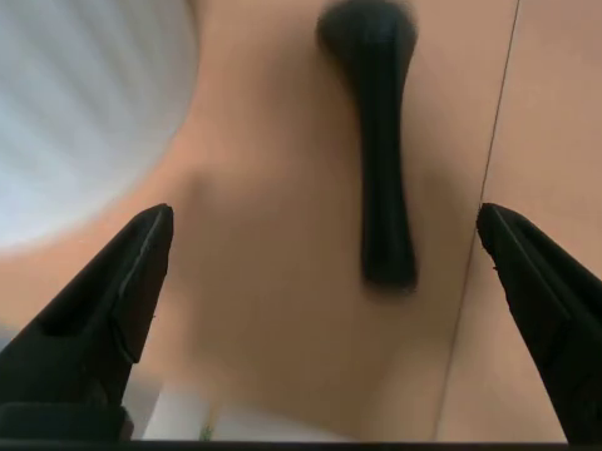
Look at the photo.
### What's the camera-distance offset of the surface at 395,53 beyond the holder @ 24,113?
approximately 6.4 cm

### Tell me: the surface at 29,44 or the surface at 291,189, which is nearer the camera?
the surface at 29,44

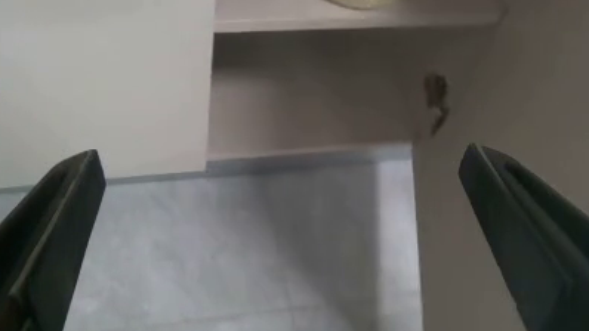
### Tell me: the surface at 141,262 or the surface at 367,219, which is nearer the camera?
the surface at 141,262

